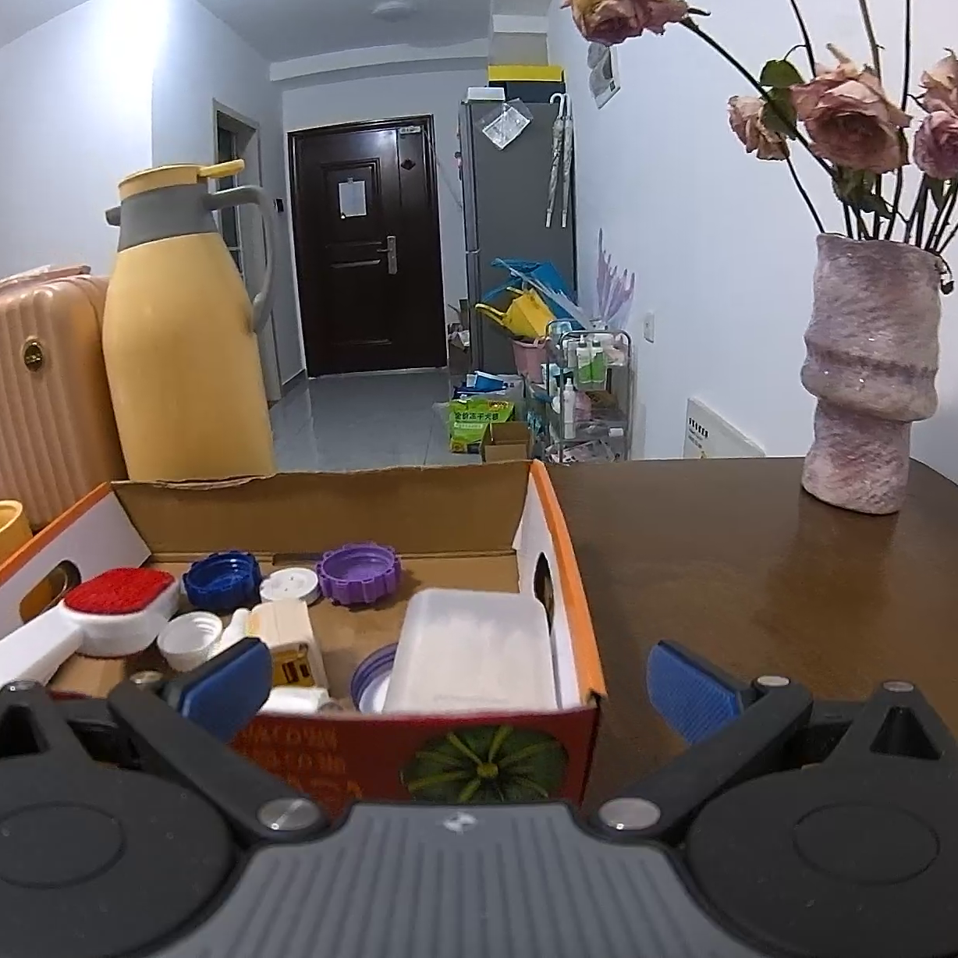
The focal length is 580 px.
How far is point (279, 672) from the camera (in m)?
0.260
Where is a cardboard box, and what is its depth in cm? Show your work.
Pixel: (505, 441)
Edge pixels: (482, 443), (531, 439)
Span in pixels = sqrt((531 - 482)^2 + (443 - 439)^2) = 49 px
True span ≈ 18.5 cm
Depth = focal length * true span / span in pixels = 580 * 18.5 / 49 = 219.0 cm
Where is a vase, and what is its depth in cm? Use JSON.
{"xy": [870, 367], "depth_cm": 37.7}
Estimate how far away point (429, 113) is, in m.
3.718
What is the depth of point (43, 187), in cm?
201.2
